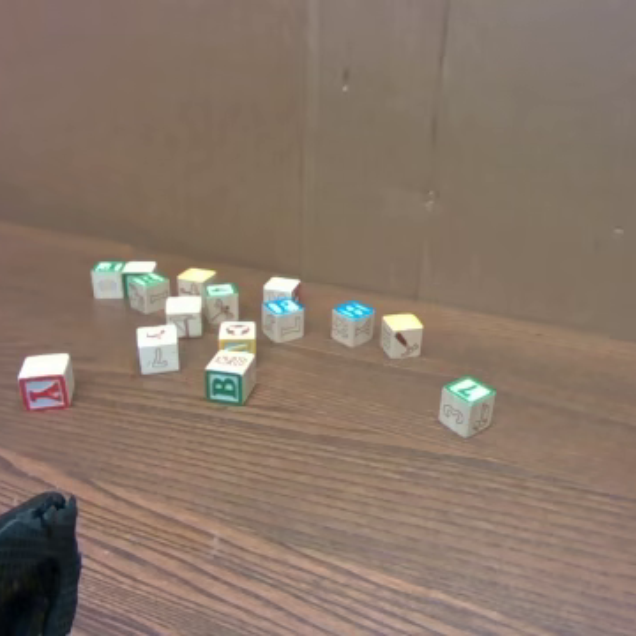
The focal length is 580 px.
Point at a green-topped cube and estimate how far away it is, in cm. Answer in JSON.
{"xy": [467, 405], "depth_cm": 41.5}
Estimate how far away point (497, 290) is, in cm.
62.5
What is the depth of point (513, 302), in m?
0.624
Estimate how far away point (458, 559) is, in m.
0.322
